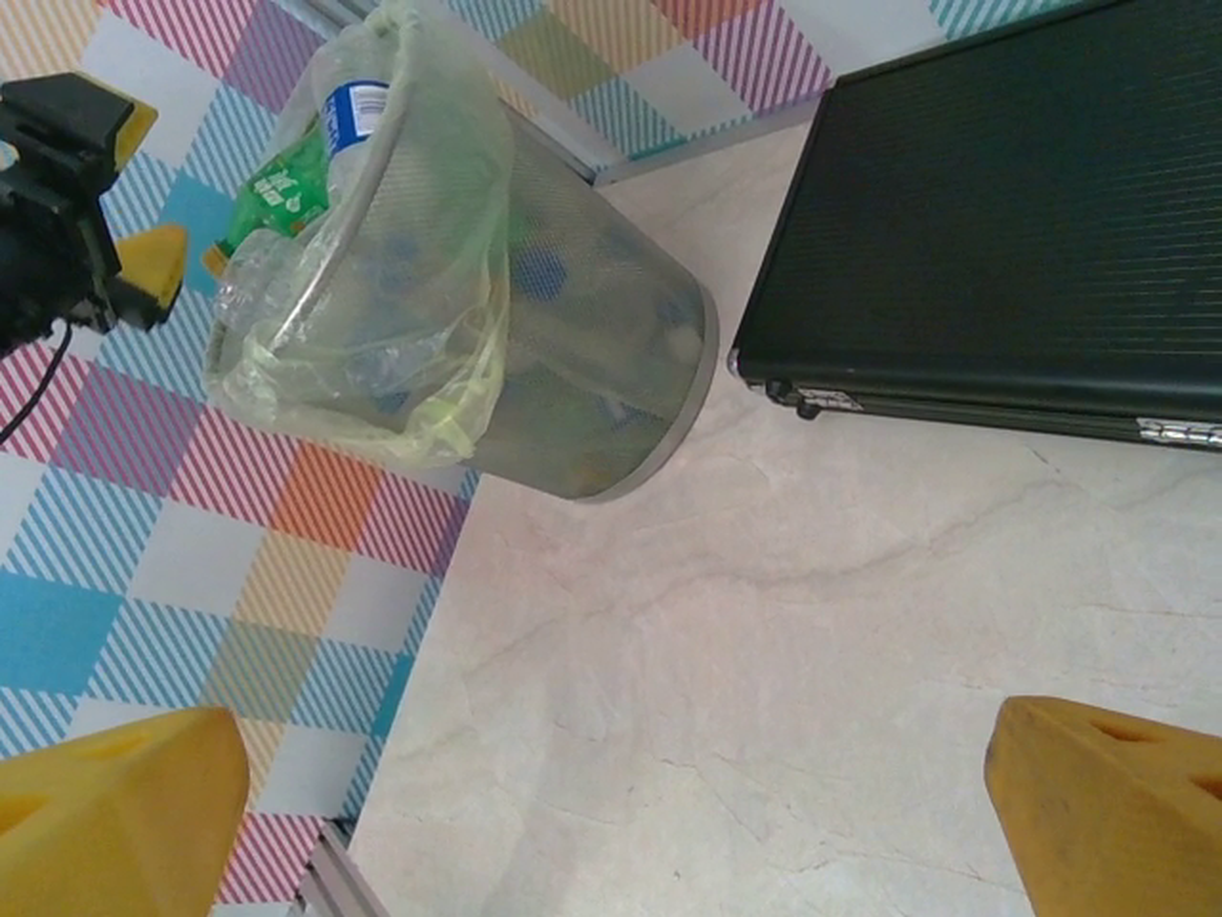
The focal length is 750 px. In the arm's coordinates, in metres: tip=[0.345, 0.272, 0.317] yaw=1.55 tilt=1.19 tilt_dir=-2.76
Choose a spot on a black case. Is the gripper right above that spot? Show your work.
Black case: at (995, 253)
Where the gripper would land: (1195, 868)
Error right in the image ≈ 0.026 m, ignoring height (the point only appears left of the landing spot because of the viewpoint)
Error up in the image ≈ 0.246 m
Image right, in the arm's axes = (cos(yaw), sin(yaw)) = (cos(1.55), sin(1.55)) = (0.021, 1.000)
Image up, in the arm's axes = (-sin(yaw), cos(yaw)) = (-1.000, 0.021)
Move = error right · image right + error up · image up = 0.026 · (0.021, 1.000) + 0.246 · (-1.000, 0.021) = (-0.245, 0.031) m
New position = tip + move = (0.345, 0.272) + (-0.245, 0.031) = (0.100, 0.303) m
Length of the move = √((-0.245)² + 0.031²) = 0.247 m
Lined up (within 0.02 m)? 0.247 ≥ 0.02, so no
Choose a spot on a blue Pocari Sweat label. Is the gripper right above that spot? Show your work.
Blue Pocari Sweat label: at (354, 109)
Where the gripper would land: (1195, 868)
Error right in the image ≈ -0.211 m
Error up in the image ≈ 0.379 m
Image right, in the arm's axes = (cos(yaw), sin(yaw)) = (cos(1.55), sin(1.55)) = (0.021, 1.000)
Image up, in the arm's axes = (-sin(yaw), cos(yaw)) = (-1.000, 0.021)
Move = error right · image right + error up · image up = -0.211 · (0.021, 1.000) + 0.379 · (-1.000, 0.021) = (-0.383, -0.203) m
New position = tip + move = (0.345, 0.272) + (-0.383, -0.203) = (-0.038, 0.069) m
Length of the move = √((-0.383)² + (-0.203)²) = 0.433 m
Lined up (within 0.02 m)? 0.433 ≥ 0.02, so no
